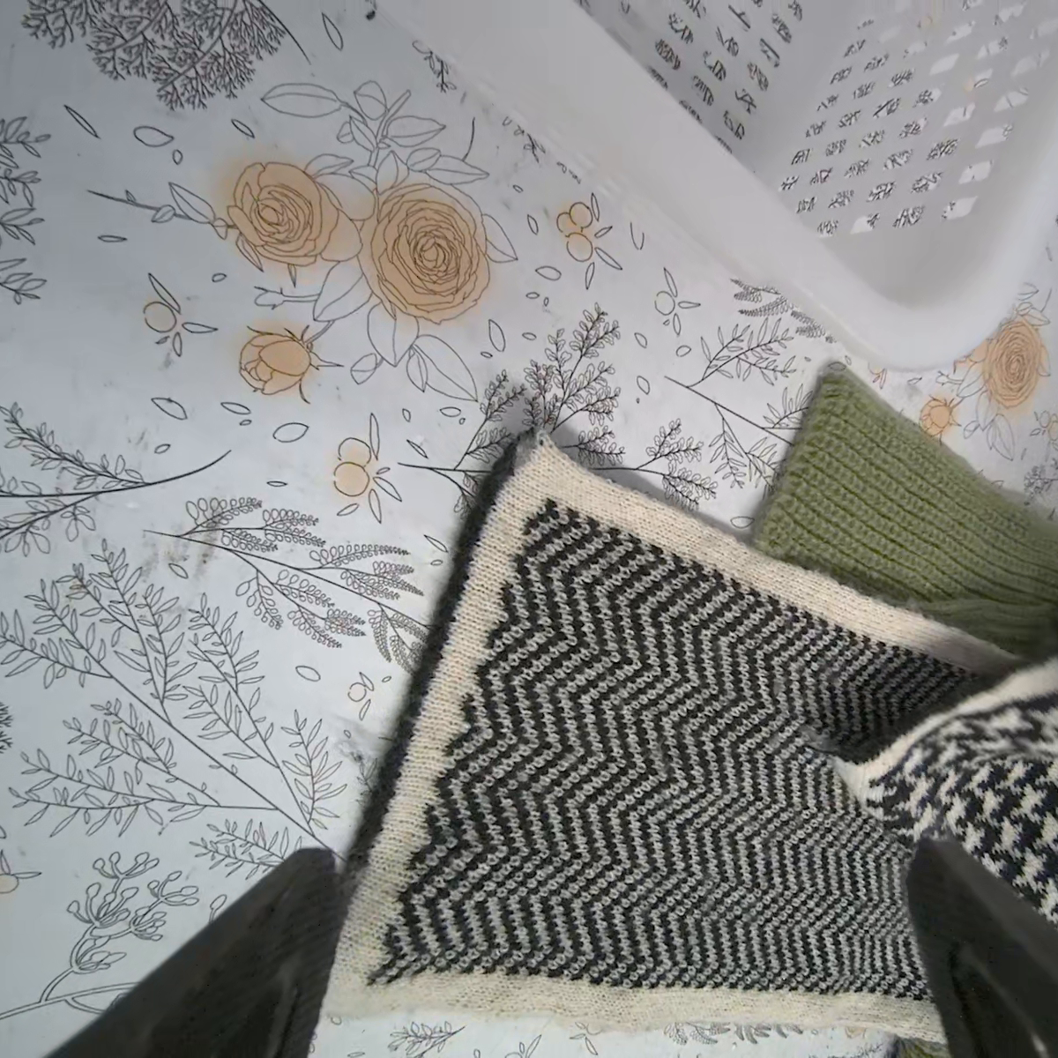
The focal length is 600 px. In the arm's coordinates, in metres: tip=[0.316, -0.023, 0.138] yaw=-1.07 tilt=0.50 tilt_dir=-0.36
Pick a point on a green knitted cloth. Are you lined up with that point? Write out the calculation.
Green knitted cloth: at (883, 512)
Where the gripper would land: (476, 631)
Gap right in the picture ≈ 0.184 m
Gap up in the picture ≈ 0.030 m
Picture right, in the arm's axes = (cos(yaw), sin(yaw)) = (cos(-1.07), sin(-1.07)) = (0.480, -0.877)
Picture up, in the arm's axes = (-sin(yaw), cos(yaw)) = (0.877, 0.480)
Move = gap right * picture right + gap up * picture up = 0.184 * (0.480, -0.877) + 0.030 * (0.877, 0.480) = (0.115, -0.147) m
Goal = tip + move = (0.316, -0.023) + (0.115, -0.147) = (0.431, -0.170) m
Distance to move = sqrt(0.115^2 + (-0.147)^2) = 0.187 m
Lined up (within 0.02 m)? 0.187 >= 0.02, so no
